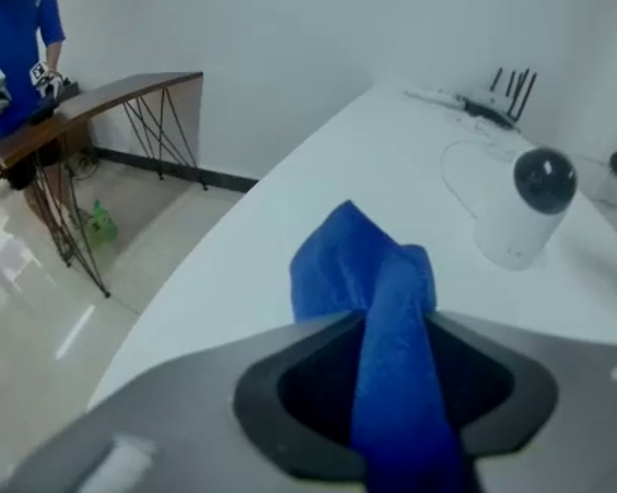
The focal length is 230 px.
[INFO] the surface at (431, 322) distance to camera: 92 mm
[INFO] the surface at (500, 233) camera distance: 161 mm
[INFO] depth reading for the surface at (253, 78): 912 mm
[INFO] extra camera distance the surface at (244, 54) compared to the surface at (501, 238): 676 mm
